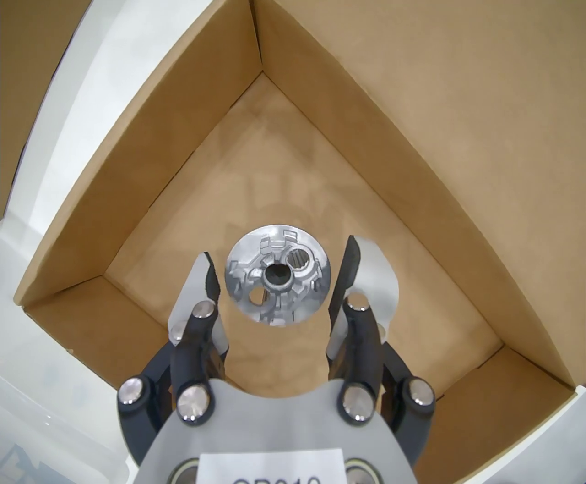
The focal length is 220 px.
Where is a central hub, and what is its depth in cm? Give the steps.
Location: (277, 279)
Opposite edges: (263, 273), (291, 279)
Span in the image = √((291 - 263)² + (279 - 273)²) = 29 px
Actual span ≈ 1.4 cm
Distance from the camera = focal length · actual span / span in the image = 220 · 1.4 / 29 = 10.6 cm
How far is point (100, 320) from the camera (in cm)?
15.6
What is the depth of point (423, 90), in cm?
8.3
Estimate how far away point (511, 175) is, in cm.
8.8
